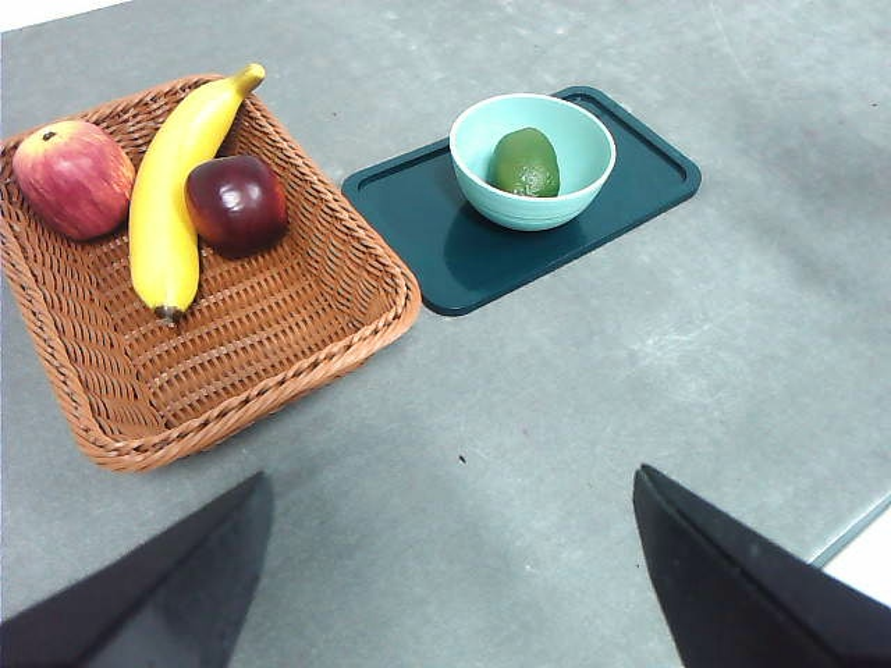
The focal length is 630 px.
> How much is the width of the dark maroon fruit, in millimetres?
61 millimeters
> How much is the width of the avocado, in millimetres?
49 millimeters
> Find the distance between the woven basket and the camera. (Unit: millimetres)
408 millimeters
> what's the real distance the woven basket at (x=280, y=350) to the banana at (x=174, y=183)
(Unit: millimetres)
137 millimeters
